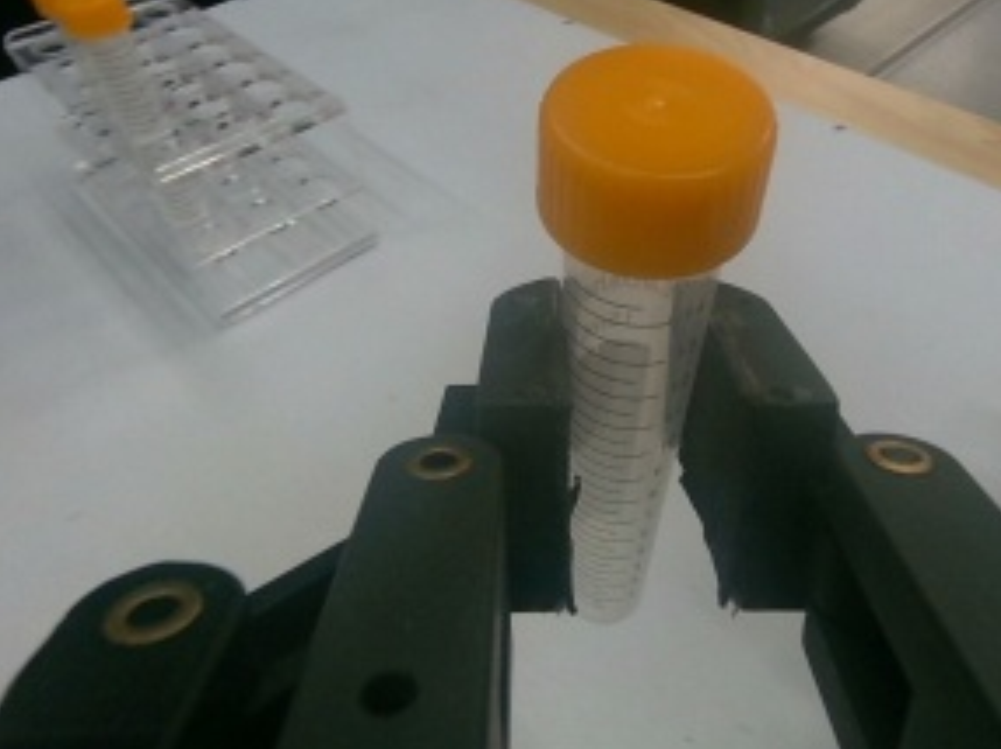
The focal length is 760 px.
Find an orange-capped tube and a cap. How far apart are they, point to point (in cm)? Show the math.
Orange-capped tube: pixel (656, 117), depth ≈ 6.3 cm
Cap: pixel (89, 5), depth ≈ 24.8 cm
Gap across the image ≈ 19.0 cm
Depth gap = 24.8 − 6.3 = 18.5 cm
Distance = √(gap across the image² + depth gap²) = √(19.0² + 18.5²) = 26.5 cm
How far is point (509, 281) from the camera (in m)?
0.334
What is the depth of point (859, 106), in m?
0.465
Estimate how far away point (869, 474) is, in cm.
7.1
